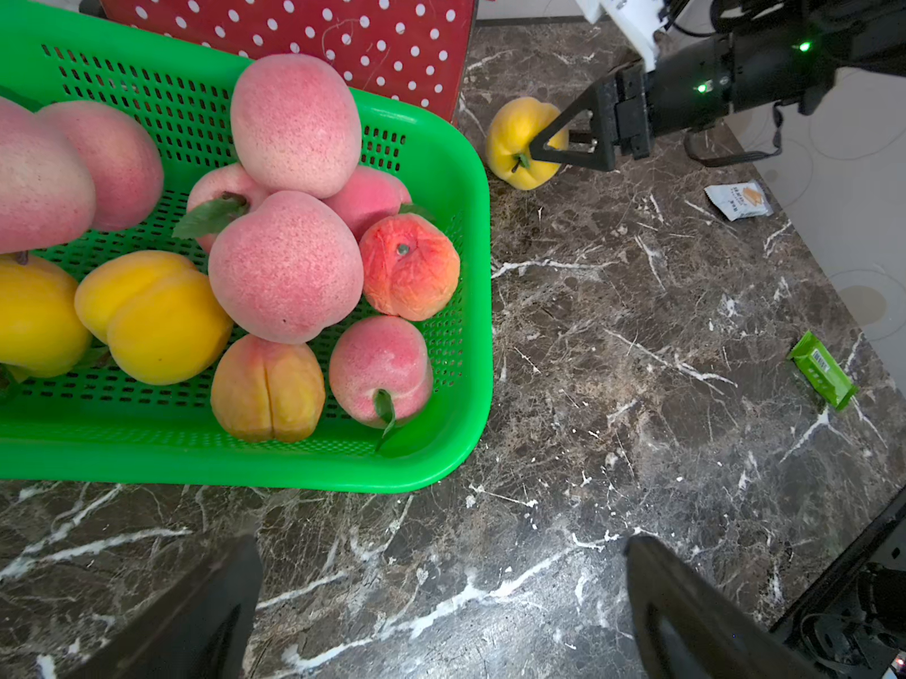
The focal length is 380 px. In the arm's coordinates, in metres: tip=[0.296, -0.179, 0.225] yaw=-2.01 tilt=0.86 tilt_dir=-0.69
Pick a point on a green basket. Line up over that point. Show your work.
Green basket: pixel (430, 464)
Where the gripper would land: (363, 512)
Gap right in the image ≈ 0.028 m
Gap up in the image ≈ 0.027 m
Image right, in the arm's axes = (cos(yaw), sin(yaw)) = (cos(-2.01), sin(-2.01)) = (-0.425, -0.905)
Image up, in the arm's axes = (-sin(yaw), cos(yaw)) = (0.905, -0.425)
Move = gap right × image right + gap up × image up = 0.028 × (-0.425, -0.905) + 0.027 × (0.905, -0.425) = (0.013, -0.037) m
New position = tip + move = (0.296, -0.179) + (0.013, -0.037) = (0.309, -0.216) m
Distance to move = √(0.013² + (-0.037)²) = 0.039 m
Already lined up (within 0.02 m)? 0.039 ≥ 0.02, so no
